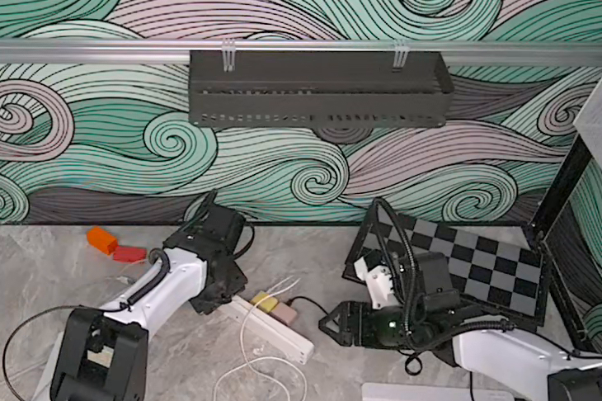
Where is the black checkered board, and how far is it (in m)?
(501, 273), 1.109 m
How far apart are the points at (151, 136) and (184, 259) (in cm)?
42.2
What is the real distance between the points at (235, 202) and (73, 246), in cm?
34.0
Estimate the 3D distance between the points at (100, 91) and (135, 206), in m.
0.262
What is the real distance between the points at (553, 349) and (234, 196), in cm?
73.2
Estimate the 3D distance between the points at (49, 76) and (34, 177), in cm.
23.1
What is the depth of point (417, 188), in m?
1.221
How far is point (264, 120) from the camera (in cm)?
104.9
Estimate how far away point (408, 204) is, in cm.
124.4
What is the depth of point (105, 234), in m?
1.210
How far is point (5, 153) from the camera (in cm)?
117.2
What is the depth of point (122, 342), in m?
0.651
